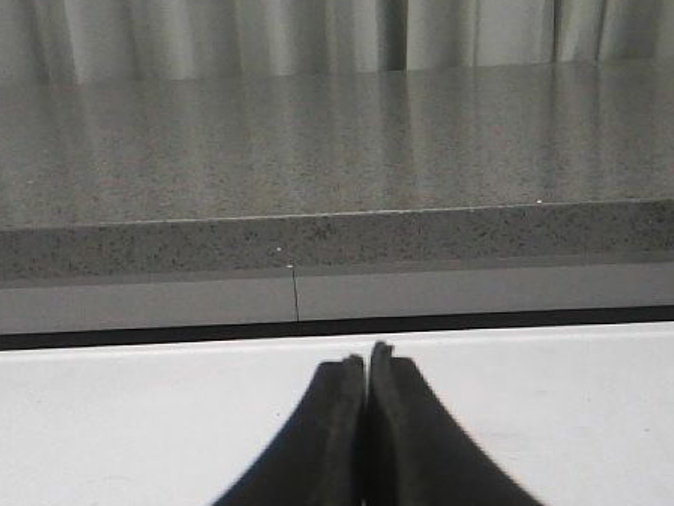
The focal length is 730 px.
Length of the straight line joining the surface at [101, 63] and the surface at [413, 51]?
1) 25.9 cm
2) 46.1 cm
2) 46.1 cm

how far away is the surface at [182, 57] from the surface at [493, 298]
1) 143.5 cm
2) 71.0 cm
2) 71.0 cm

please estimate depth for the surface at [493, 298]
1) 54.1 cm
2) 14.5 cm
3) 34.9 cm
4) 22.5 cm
1) 54.1 cm

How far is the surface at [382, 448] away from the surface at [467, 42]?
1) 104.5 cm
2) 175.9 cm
1) 104.5 cm

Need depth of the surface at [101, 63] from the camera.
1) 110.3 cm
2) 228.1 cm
1) 110.3 cm

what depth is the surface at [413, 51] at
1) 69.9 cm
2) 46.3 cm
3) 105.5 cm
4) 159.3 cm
3) 105.5 cm

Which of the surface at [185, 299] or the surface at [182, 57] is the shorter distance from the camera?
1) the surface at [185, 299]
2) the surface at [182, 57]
1) the surface at [185, 299]

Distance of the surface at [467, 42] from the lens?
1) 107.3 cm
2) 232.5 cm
1) 107.3 cm

